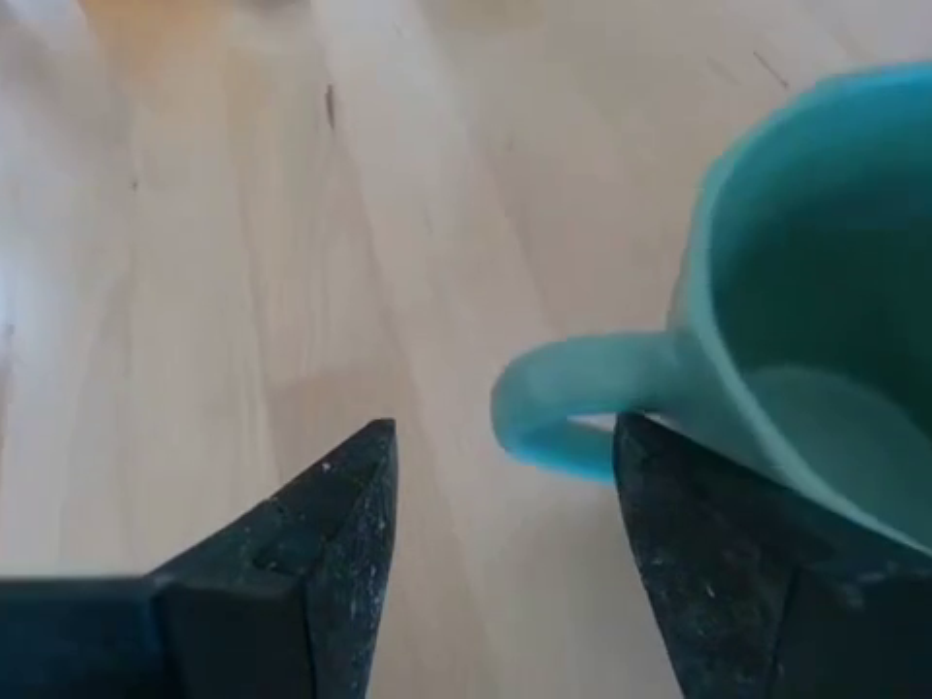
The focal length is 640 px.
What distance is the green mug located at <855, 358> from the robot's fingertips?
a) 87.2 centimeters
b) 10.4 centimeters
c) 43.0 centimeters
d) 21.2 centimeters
b
